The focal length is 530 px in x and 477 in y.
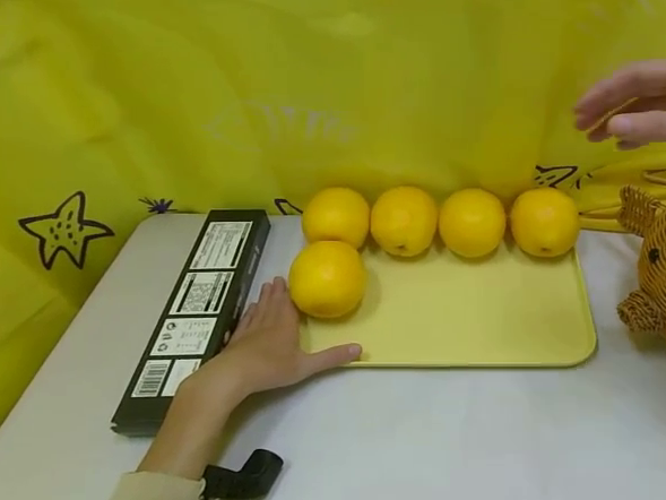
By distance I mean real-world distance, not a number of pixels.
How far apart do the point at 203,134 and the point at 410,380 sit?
355 millimetres

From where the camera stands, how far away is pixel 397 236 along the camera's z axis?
58.5 centimetres

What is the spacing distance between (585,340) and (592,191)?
0.213 meters

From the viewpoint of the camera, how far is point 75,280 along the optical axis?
2.248ft

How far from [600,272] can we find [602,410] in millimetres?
171

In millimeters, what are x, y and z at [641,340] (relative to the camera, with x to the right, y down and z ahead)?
(299, 102, 478)

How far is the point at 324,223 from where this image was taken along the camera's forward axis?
606mm

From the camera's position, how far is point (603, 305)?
512 millimetres

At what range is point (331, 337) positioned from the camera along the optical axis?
561 mm

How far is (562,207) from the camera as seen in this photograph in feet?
1.818

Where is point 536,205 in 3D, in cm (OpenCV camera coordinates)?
(22.1, -5.4, 55.6)

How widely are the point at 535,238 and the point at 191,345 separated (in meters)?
0.360

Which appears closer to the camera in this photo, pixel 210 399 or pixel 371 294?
pixel 210 399

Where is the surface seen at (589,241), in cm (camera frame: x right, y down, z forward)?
(29.8, -0.9, 58.3)

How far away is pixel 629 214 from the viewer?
0.519 m

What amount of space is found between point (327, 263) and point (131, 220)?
1.050 feet

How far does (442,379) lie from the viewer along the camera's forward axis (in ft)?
1.650

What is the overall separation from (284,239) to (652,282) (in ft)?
1.394

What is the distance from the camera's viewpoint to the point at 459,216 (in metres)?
0.576
